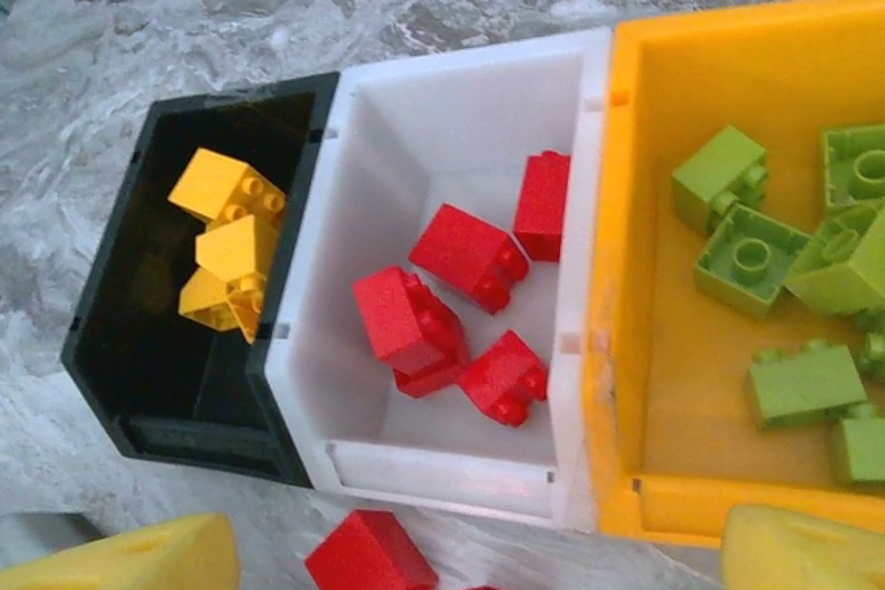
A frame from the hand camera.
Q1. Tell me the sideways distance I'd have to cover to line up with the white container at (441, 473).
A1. Left 0.5 in

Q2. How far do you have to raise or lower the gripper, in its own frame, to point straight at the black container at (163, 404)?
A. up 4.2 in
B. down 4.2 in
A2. B.

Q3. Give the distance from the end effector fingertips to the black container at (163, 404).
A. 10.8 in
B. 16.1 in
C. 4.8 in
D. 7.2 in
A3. A.

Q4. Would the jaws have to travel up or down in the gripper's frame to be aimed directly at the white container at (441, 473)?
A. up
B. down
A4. B.

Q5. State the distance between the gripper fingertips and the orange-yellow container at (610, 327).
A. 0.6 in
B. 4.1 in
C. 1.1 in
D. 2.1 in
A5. B.

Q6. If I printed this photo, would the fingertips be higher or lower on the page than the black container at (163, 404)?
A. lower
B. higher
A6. A.

